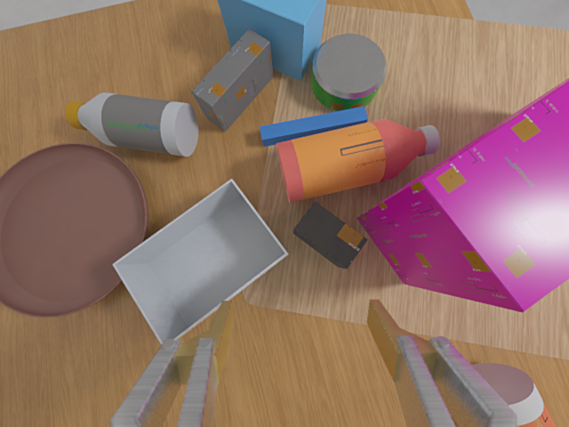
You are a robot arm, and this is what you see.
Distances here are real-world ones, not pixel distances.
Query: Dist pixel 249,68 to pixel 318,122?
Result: 0.094 m
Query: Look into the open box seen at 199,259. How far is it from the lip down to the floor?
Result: 0.053 m
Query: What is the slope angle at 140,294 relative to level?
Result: 90 degrees
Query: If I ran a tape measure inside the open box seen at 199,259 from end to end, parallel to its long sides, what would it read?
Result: 0.131 m
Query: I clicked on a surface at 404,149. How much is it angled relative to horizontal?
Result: 39 degrees
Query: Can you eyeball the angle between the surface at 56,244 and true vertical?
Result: 90 degrees
